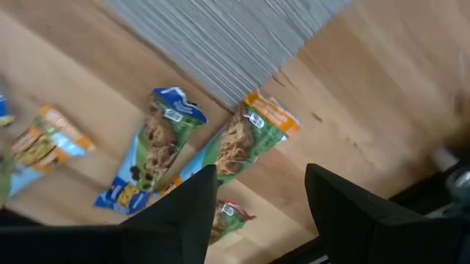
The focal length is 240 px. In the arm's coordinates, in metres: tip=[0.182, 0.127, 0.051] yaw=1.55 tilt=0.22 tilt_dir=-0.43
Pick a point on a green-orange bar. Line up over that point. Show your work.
Green-orange bar: pixel (246, 143)
Going straight down, the gripper lands at: (262, 110)
Error right in the image ≈ -0.010 m
Error up in the image ≈ -0.024 m
Image right, in the arm's axes = (cos(yaw), sin(yaw)) = (cos(1.55), sin(1.55)) = (0.021, 1.000)
Image up, in the arm's axes = (-sin(yaw), cos(yaw)) = (-1.000, 0.021)
Move = error right · image right + error up · image up = -0.010 · (0.021, 1.000) + (-0.024) · (-1.000, 0.021) = (0.024, -0.011) m
Target = tip + move = (0.182, 0.127) + (0.024, -0.011) = (0.206, 0.116) m
Distance to move = √(0.024² + (-0.011)²) = 0.026 m
Lined up to begin with (within 0.02 m)? 0.026 ≥ 0.02, so no
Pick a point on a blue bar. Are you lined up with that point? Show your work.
Blue bar: pixel (150, 147)
Going straight down, the gripper lands at: (262, 110)
Error right in the image ≈ -0.078 m
Error up in the image ≈ -0.028 m
Image right, in the arm's axes = (cos(yaw), sin(yaw)) = (cos(1.55), sin(1.55)) = (0.021, 1.000)
Image up, in the arm's axes = (-sin(yaw), cos(yaw)) = (-1.000, 0.021)
Move = error right · image right + error up · image up = -0.078 · (0.021, 1.000) + (-0.028) · (-1.000, 0.021) = (0.026, -0.079) m
Target = tip + move = (0.182, 0.127) + (0.026, -0.079) = (0.208, 0.048) m
Distance to move = √(0.026² + (-0.079)²) = 0.083 m
Lined up (within 0.02 m)? 0.083 ≥ 0.02, so no
